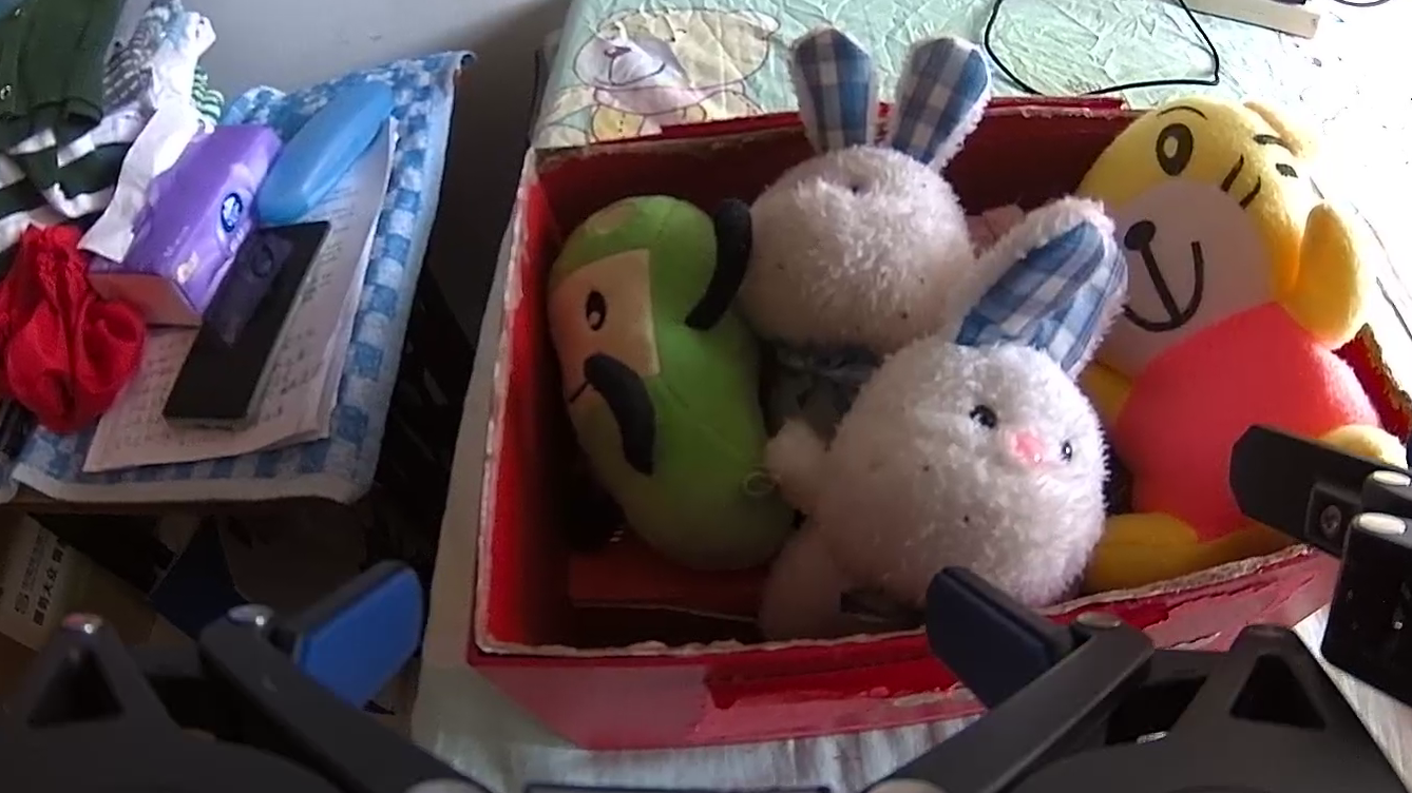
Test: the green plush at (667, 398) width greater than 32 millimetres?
yes
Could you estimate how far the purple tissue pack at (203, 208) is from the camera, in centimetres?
44.7 centimetres
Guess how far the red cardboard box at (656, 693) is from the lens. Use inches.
7.5 inches
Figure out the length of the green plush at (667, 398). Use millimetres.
123 millimetres
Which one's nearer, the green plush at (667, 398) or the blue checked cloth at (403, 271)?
the green plush
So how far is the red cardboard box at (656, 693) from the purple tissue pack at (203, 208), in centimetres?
44.9 centimetres
